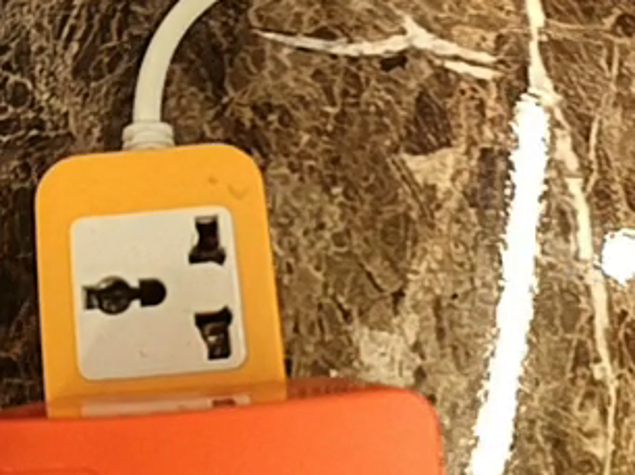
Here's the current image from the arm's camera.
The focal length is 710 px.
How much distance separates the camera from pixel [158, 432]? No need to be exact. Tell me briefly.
Around 3 in.

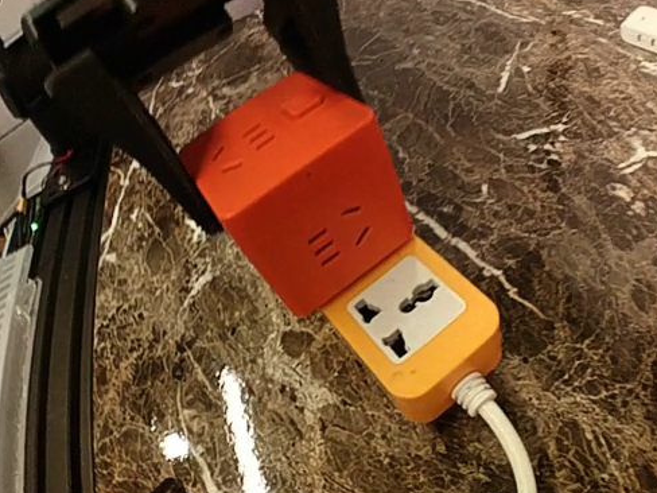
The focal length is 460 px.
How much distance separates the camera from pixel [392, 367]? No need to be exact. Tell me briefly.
Around 6 in.

